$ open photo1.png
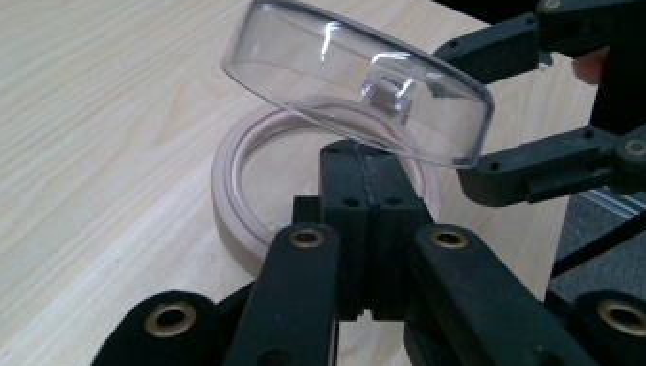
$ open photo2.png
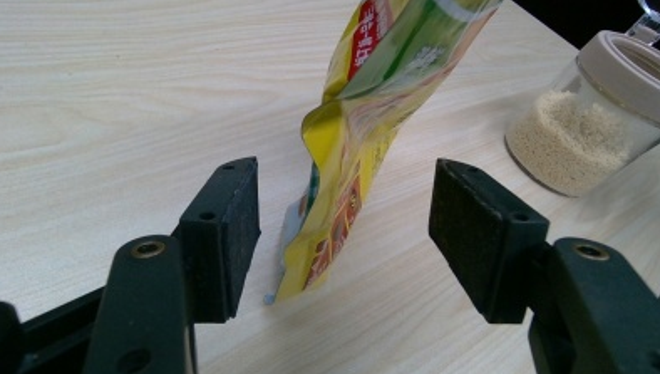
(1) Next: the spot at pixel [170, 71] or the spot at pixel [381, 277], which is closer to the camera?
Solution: The spot at pixel [381, 277]
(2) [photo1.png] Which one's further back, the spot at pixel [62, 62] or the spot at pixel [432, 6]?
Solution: The spot at pixel [432, 6]
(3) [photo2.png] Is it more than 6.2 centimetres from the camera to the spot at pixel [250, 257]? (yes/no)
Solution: Yes
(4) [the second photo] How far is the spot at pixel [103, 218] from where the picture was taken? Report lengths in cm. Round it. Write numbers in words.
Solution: Fifteen centimetres
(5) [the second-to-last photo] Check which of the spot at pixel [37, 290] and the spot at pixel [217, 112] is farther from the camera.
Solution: The spot at pixel [217, 112]
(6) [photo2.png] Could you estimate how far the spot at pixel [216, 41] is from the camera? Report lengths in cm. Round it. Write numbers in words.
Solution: Twenty-six centimetres
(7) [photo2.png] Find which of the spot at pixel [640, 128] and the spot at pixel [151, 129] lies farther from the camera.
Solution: The spot at pixel [640, 128]
